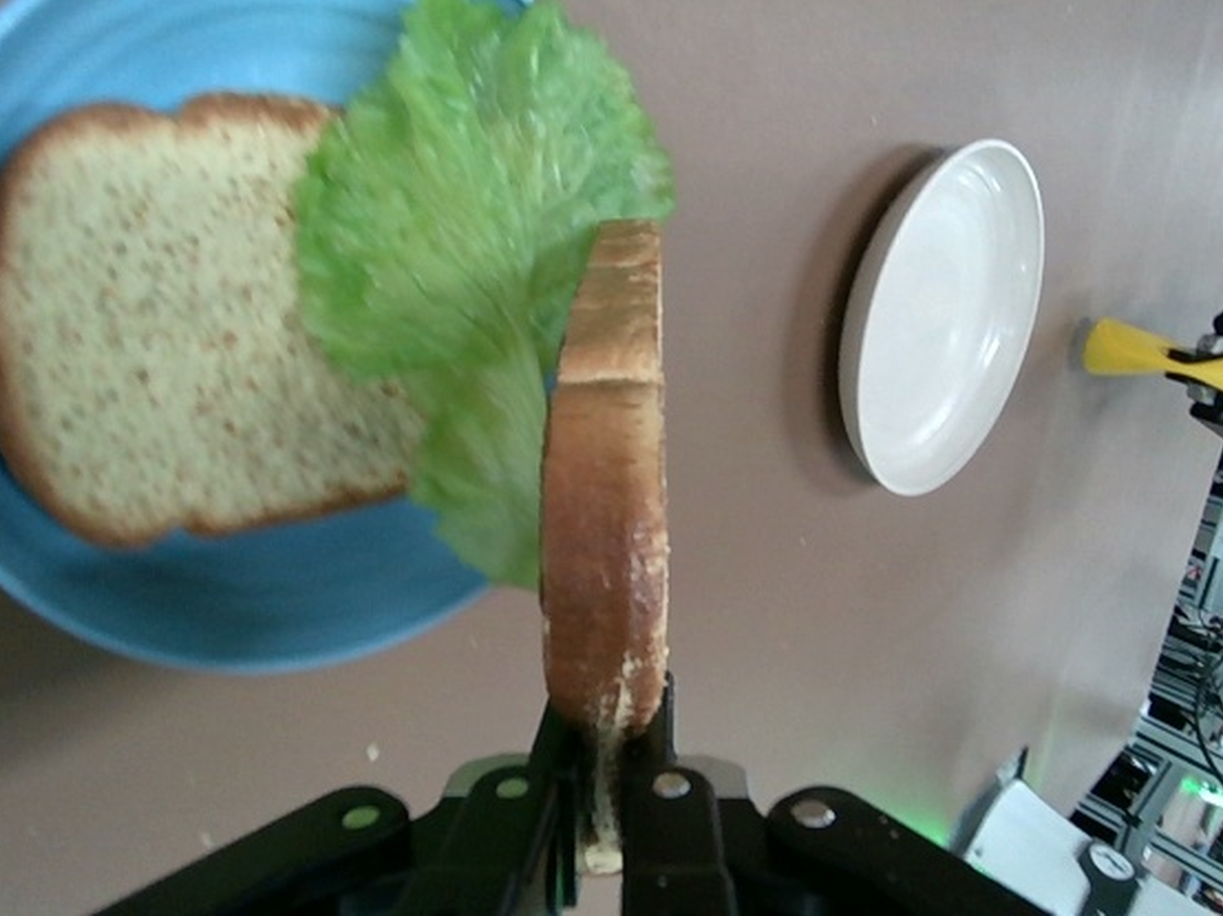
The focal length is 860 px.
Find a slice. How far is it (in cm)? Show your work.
Pixel: (160, 396)
Opposite edges: (127, 106), (229, 531)
Span in the image = √((229 - 127)² + (531 - 106)²) = 437 px
True span ≈ 10.3 cm
Depth = focal length · true span / span in the image = 860 · 10.3 / 437 = 20.3 cm
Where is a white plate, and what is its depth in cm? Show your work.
Pixel: (945, 296)
Opposite edges: (884, 483), (997, 142)
Span in the image = √((997 - 884)² + (483 - 142)²) = 359 px
True span ≈ 19.3 cm
Depth = focal length · true span / span in the image = 860 · 19.3 / 359 = 46.2 cm
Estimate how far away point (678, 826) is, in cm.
10.7
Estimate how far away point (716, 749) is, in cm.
46.7
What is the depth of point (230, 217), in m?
0.198
